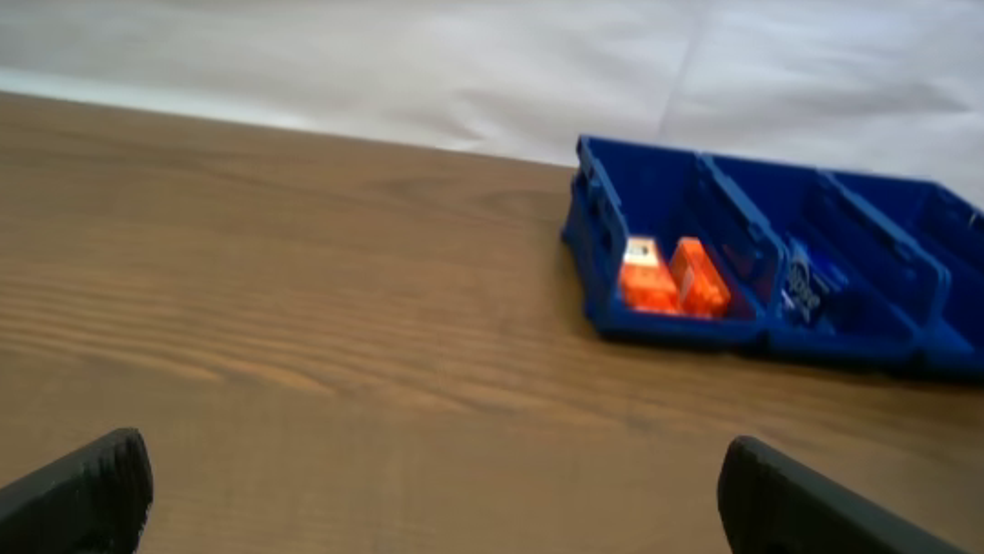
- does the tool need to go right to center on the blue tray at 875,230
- Yes
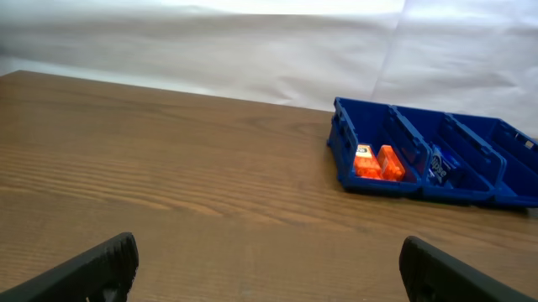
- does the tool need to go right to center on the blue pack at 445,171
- Yes
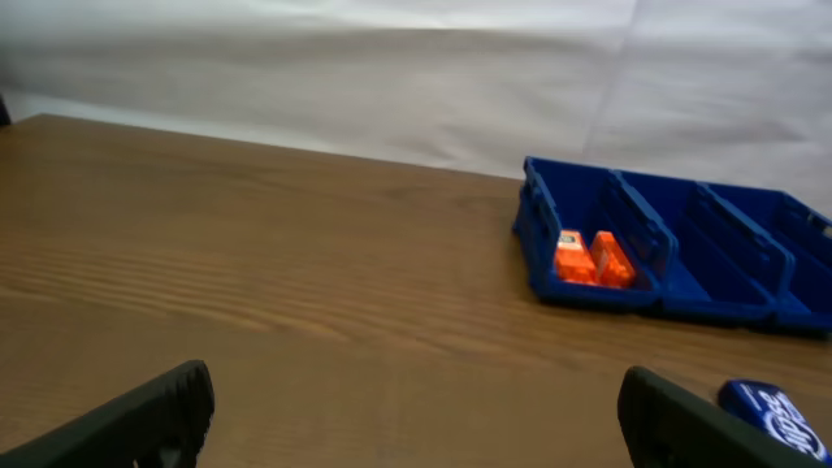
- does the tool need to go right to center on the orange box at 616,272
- Yes
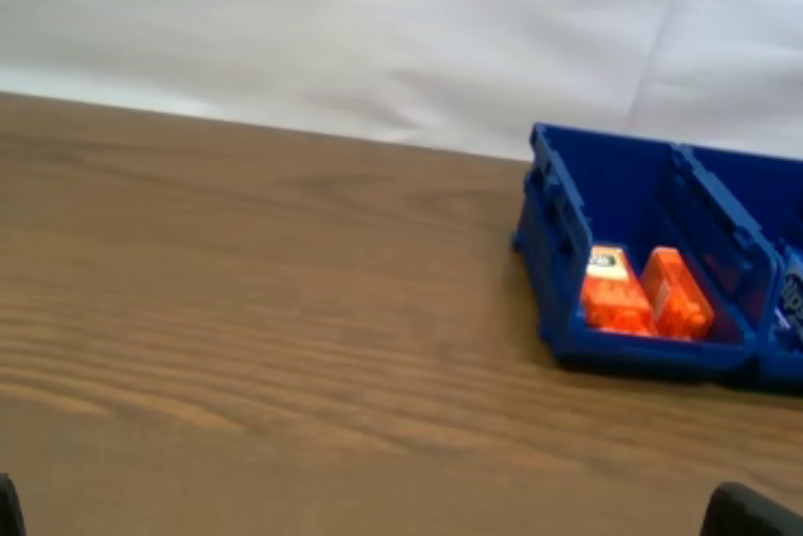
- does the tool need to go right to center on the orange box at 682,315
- Yes
